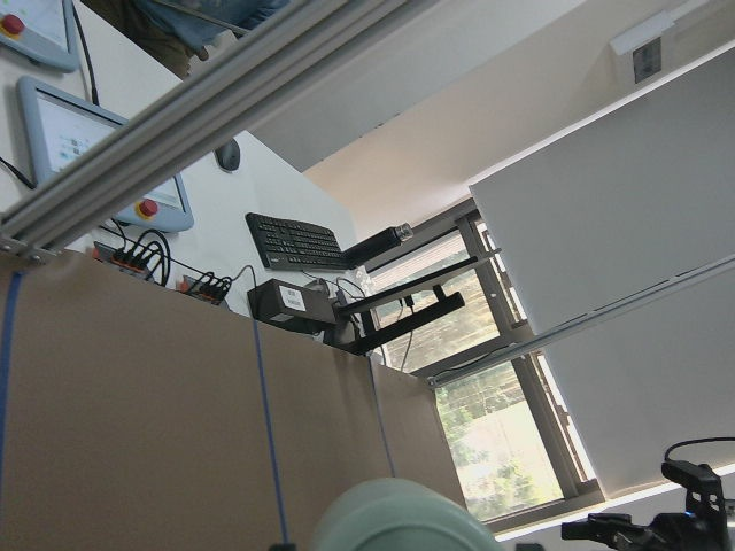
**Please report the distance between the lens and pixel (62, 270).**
roughly 62.6 centimetres

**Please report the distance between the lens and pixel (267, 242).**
roughly 124.4 centimetres

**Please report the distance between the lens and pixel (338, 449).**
roughly 101.1 centimetres

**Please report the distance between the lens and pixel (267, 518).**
roughly 78.5 centimetres

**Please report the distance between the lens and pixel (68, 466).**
roughly 53.5 centimetres

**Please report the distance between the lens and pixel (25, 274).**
roughly 57.1 centimetres

